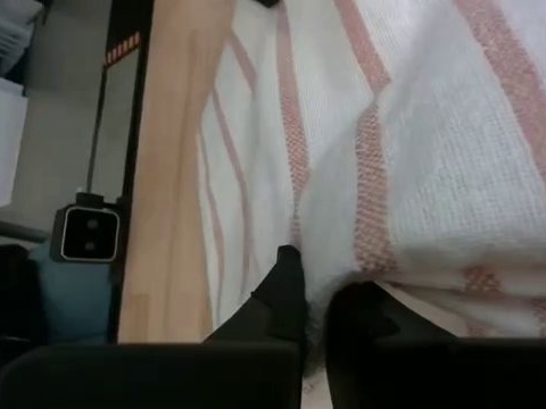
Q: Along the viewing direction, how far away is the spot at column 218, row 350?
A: 36 mm
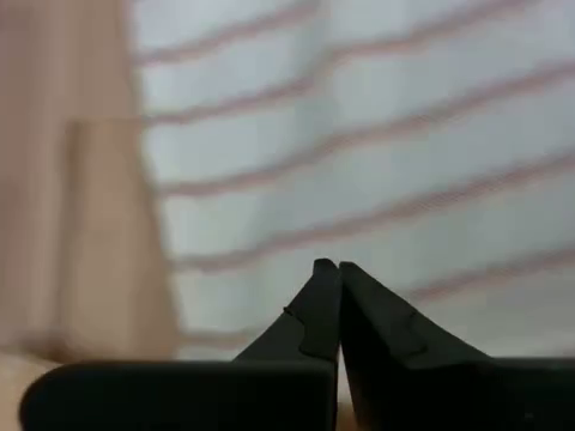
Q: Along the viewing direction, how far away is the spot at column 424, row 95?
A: 147 mm
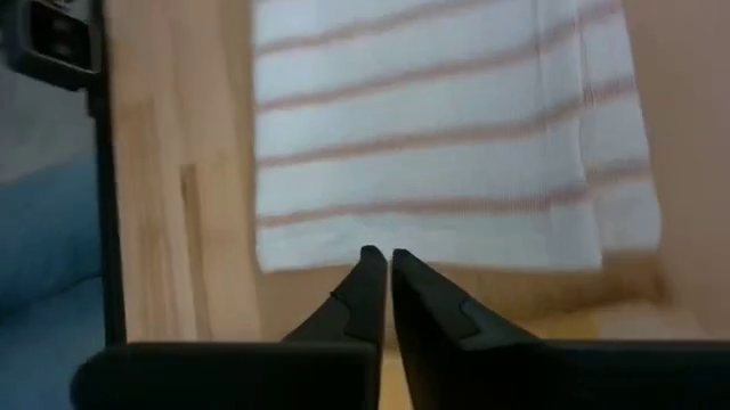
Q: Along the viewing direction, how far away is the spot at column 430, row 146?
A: 177 mm
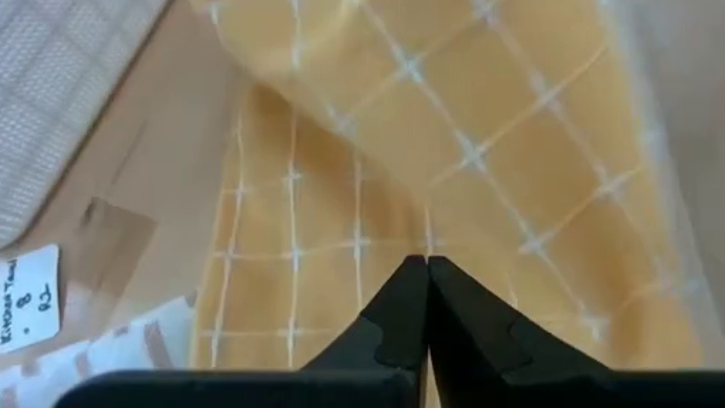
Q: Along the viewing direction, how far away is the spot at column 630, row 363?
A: 175 mm
